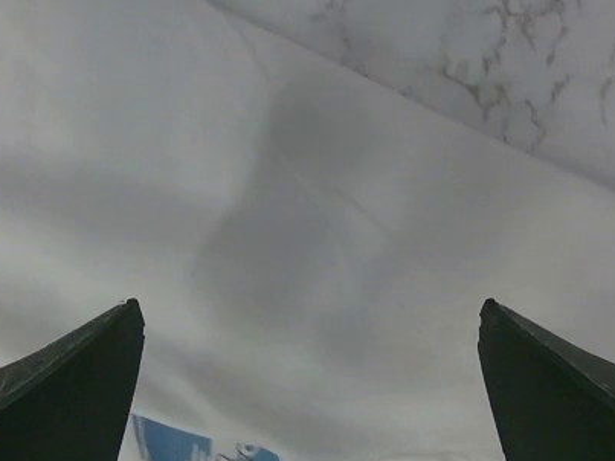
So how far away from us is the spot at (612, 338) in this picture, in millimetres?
217
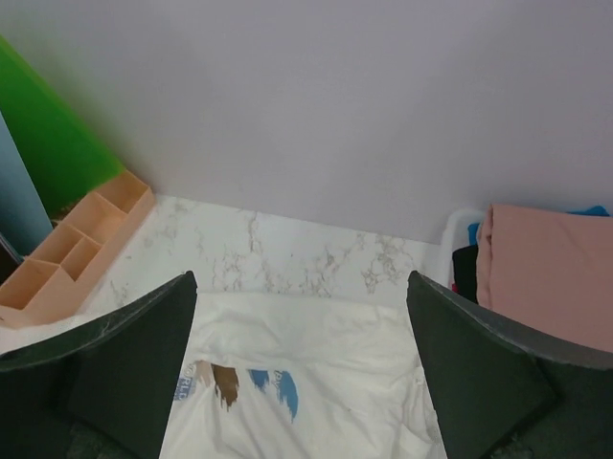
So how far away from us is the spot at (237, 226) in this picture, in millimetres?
734
